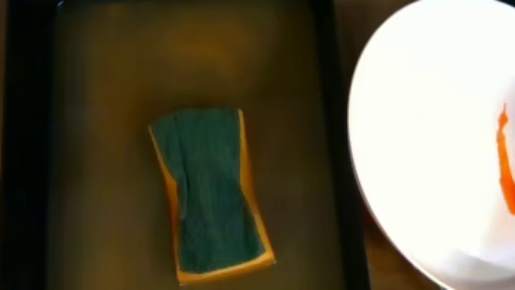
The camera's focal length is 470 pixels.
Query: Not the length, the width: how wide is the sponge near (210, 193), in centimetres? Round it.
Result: approximately 5 cm
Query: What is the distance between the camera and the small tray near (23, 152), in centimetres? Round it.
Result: approximately 27 cm
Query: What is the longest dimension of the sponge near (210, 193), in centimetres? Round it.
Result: approximately 10 cm
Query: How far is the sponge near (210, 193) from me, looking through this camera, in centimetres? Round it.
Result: approximately 26 cm
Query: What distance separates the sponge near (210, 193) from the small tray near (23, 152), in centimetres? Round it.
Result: approximately 11 cm
